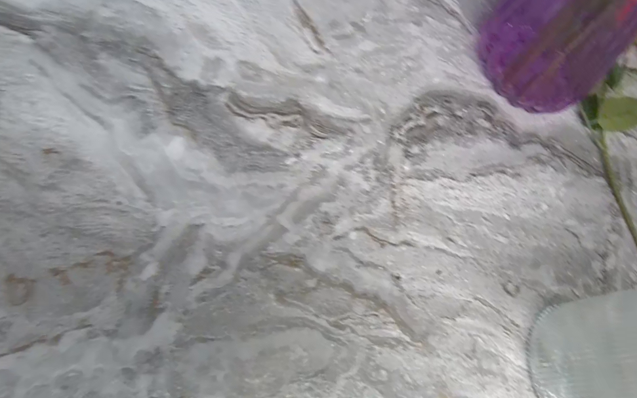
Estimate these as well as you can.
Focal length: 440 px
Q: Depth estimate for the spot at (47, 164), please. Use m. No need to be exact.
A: Looks like 0.27 meters.
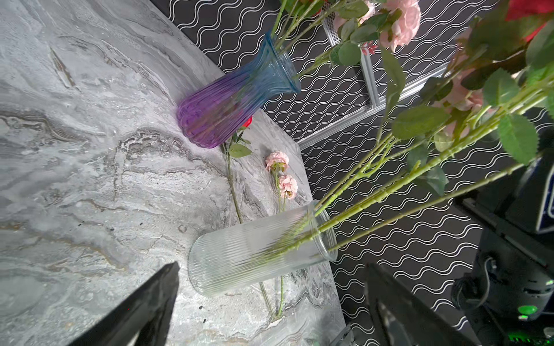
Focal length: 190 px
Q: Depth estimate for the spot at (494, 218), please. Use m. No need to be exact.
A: Looks like 0.19 meters.
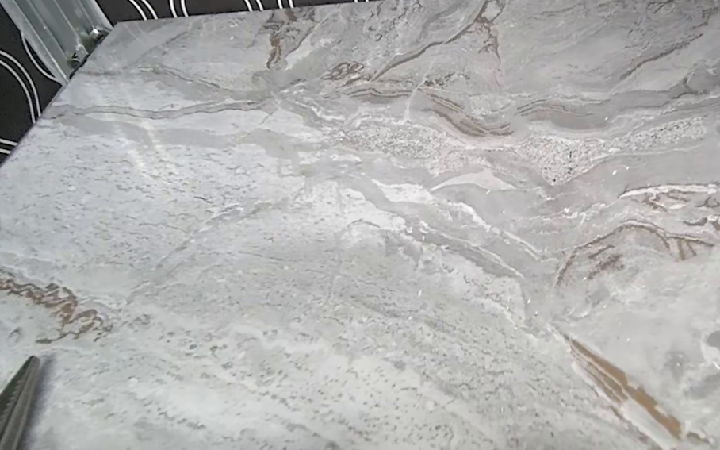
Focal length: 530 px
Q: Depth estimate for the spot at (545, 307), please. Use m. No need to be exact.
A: Looks like 0.19 meters.
